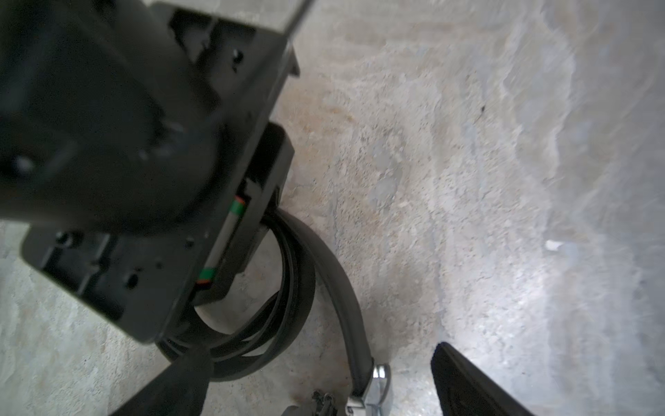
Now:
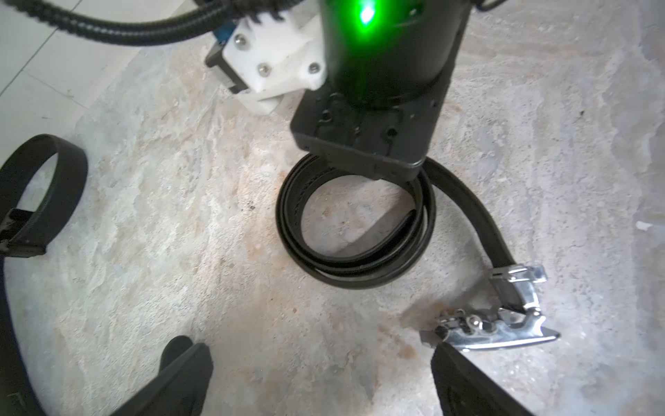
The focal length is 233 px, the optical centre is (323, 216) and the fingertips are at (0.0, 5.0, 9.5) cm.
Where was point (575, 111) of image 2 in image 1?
[476, 107]
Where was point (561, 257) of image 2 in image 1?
[470, 293]
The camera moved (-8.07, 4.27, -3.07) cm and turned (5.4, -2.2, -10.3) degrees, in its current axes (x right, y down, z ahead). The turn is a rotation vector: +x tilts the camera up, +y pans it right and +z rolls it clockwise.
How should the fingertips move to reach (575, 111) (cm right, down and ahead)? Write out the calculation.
In image 1: (476, 107)
Lens distortion: small
With the camera's turn undone = (476, 107) rotated by (-5.4, 2.2, 10.3) degrees = (499, 159)
Parallax in x = 499 - 575 = -76 px
Pixels from centre = 499 - 323 = 176 px
Depth = (focal length * move right - pixels from centre * move ahead) / parallax = (233 * (-8.07) - 176 * (-3.07)) / (-76) = (-1880.31 - (-540.32)) / (-76) = -1339.99 / (-76) = 17.6 cm
Right of the camera ≈ 19.1 cm
Down from the camera ≈ -7.5 cm
Offset = (right, down, depth) - fingertips = (19.1, -7.5, 17.6) - (0.0, 5.0, 9.5) = (19.1, -12.5, 8.1) cm
If I closed now, would that point be between the fingertips? no
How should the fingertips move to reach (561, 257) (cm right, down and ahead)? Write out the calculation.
In image 1: (470, 293)
Lens distortion: small
With the camera's turn undone = (470, 293) rotated by (-5.4, 2.2, 10.3) degrees = (470, 349)
Parallax in y = 349 - 257 = 92 px
Pixels from centre = 349 - 216 = 133 px
Depth = (focal length * move down - pixels from centre * move ahead) / parallax = (233 * 4.27 - 133 * (-3.07)) / 92 = (994.91 - (-408.31)) / 92 = 1403.22 / 92 = 15.3 cm
Right of the camera ≈ 15.7 cm
Down from the camera ≈ 2.5 cm
Offset = (right, down, depth) - fingertips = (15.7, 2.5, 15.3) - (0.0, 5.0, 9.5) = (15.7, -2.5, 5.8) cm
If I closed now, would that point be between the fingertips? no
